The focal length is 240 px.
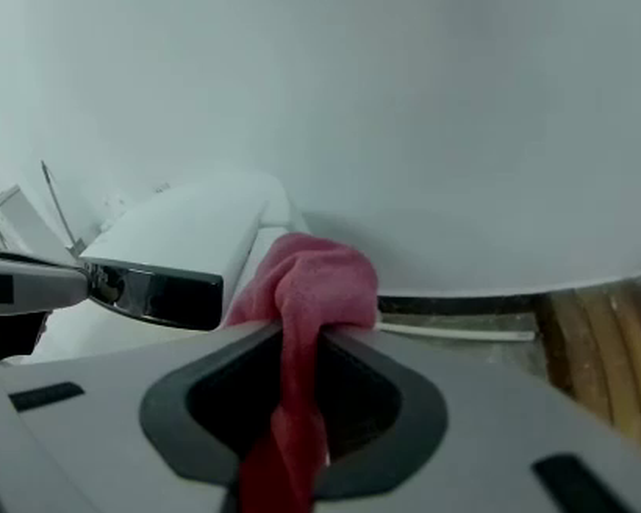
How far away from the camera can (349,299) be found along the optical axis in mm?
111

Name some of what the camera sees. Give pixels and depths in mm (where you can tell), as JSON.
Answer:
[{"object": "lid", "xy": [185, 222]}, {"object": "cloth", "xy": [305, 282], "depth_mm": 109}]

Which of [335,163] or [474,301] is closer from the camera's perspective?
[335,163]

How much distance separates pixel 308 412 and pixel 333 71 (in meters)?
0.351

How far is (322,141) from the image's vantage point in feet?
1.105

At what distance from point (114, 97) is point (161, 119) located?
0.537 ft

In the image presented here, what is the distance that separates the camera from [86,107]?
1.215 ft

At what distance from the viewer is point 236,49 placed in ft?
0.812

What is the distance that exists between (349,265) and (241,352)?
0.066m

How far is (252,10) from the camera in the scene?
7.94 inches

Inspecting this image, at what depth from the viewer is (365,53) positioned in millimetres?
228

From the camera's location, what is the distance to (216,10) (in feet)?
0.666

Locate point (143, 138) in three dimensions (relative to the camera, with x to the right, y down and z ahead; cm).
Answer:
(-41.4, -26.0, 41.2)

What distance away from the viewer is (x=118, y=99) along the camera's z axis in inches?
13.52

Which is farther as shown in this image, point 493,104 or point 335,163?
point 335,163

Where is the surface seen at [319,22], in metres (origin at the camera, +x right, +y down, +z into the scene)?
(0.006, -0.289, 0.207)

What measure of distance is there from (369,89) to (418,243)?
11.51 inches

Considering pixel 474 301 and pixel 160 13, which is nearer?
pixel 160 13
